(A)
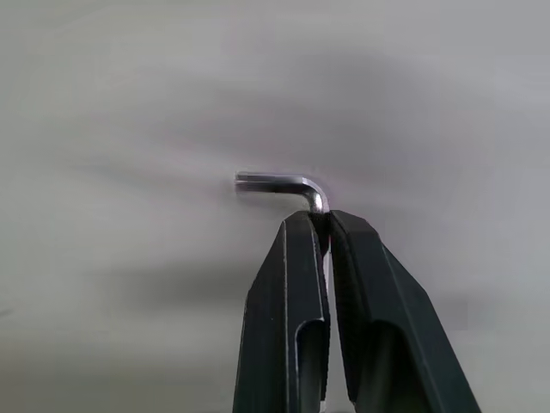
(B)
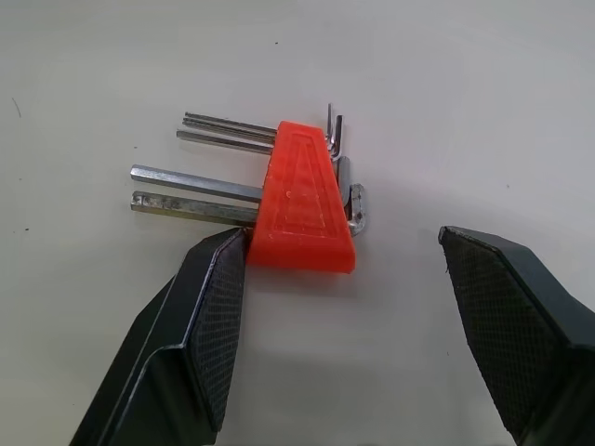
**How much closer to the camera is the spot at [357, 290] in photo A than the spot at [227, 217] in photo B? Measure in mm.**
43 mm

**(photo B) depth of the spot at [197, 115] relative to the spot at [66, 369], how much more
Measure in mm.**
roughly 39 mm

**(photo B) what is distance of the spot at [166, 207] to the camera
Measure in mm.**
roughly 103 mm

